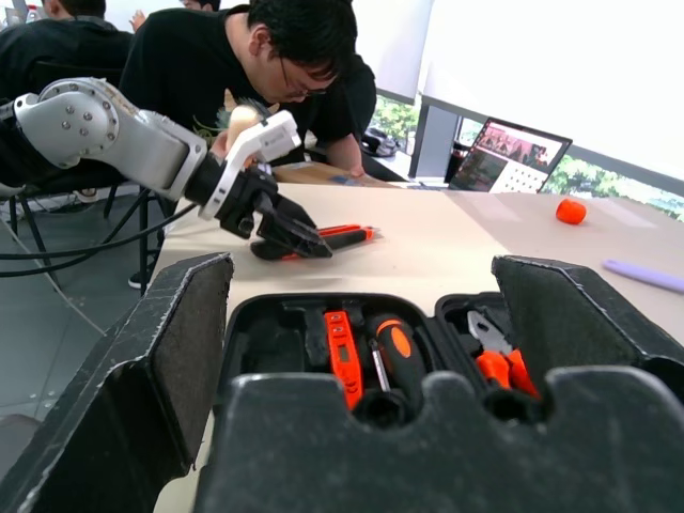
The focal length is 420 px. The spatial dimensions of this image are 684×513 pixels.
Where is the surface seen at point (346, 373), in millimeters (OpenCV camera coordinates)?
(6, 73, 260)

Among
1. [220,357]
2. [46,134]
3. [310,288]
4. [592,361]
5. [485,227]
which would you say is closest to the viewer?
[592,361]

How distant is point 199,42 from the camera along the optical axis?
33.27 inches

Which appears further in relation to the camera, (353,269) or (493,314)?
(353,269)

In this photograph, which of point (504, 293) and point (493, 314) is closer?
point (504, 293)

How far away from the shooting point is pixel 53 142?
0.975ft

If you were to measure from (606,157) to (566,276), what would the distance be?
37.60 inches

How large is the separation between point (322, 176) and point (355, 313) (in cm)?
61.0

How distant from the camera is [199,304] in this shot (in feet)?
0.251

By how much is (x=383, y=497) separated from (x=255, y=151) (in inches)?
13.66

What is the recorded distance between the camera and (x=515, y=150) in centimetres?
90.1

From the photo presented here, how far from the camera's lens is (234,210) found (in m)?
0.366

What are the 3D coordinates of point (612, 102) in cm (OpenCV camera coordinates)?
(55.8, -30.9, 84.1)

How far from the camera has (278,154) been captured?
0.370 meters

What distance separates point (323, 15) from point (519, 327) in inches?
29.67

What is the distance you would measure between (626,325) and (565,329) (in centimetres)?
1.2

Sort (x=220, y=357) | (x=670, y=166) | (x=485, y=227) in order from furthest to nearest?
(x=670, y=166), (x=485, y=227), (x=220, y=357)

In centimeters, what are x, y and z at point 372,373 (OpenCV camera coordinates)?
(2.3, 7.6, 27.0)

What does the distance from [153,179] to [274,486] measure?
334 mm

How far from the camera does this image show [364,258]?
0.438 meters

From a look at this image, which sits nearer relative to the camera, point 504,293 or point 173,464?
point 173,464

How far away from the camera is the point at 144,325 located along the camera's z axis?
62mm

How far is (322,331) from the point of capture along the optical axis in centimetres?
29.4
